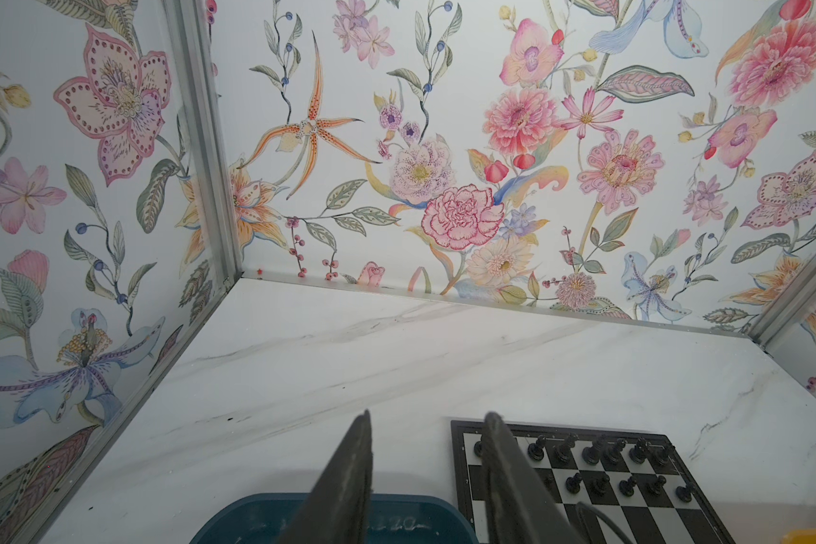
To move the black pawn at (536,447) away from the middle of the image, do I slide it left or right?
Right.
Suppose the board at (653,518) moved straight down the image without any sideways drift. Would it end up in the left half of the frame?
No.
